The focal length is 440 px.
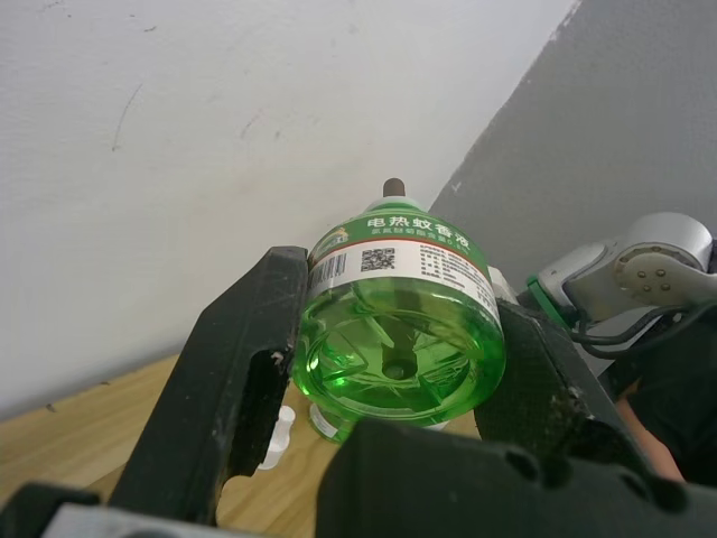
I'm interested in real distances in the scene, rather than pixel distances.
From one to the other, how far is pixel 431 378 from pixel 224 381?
0.044 m

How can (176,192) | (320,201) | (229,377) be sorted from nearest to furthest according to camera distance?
(229,377) → (176,192) → (320,201)

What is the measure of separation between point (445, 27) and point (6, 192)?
388mm

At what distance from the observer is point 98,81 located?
224mm

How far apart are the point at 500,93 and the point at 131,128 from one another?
564mm

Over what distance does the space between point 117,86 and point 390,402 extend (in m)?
0.233

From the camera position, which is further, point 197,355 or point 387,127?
point 387,127

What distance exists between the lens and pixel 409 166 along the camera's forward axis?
0.591 m

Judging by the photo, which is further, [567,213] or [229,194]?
[567,213]

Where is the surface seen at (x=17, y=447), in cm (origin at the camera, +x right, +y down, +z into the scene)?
(-23.0, 12.1, 29.3)

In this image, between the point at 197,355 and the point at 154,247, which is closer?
the point at 197,355

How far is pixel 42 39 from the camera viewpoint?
7.50 inches

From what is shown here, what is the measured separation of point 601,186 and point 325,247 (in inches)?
28.32

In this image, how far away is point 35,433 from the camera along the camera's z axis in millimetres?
303

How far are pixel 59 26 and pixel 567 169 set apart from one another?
68.6cm

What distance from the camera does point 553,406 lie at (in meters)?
0.068

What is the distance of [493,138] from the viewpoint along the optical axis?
0.725 metres

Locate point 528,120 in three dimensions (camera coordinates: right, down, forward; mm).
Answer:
(268, -234, 695)

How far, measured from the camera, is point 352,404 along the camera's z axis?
0.313 feet

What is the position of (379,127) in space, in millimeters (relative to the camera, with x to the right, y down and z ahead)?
(21, -150, 468)

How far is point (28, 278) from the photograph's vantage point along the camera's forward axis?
25.4 centimetres

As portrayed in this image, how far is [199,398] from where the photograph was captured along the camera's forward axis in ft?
0.200

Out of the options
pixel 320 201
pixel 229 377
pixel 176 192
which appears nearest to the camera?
pixel 229 377
